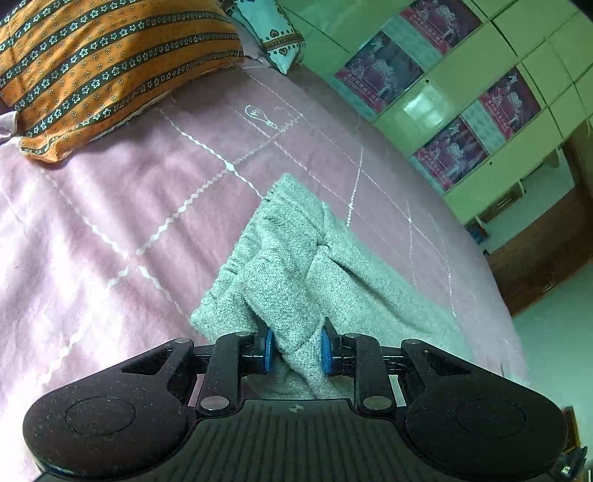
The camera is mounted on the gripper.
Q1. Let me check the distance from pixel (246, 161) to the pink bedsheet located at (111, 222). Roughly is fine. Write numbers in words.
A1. Seventeen centimetres.

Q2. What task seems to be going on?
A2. Handling or folding cloth on a bed

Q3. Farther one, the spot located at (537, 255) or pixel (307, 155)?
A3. The spot located at (537, 255).

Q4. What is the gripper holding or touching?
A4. A greyish-green fabric item

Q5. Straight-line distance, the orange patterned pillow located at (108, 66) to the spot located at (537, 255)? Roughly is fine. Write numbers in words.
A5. Three hundred thirty-nine centimetres.

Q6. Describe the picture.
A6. A black gripper with blue-lined fingers is at a greyish-green cloth on a pinkish-purple bedsheet, with patterned pillows and green cabinets behind.

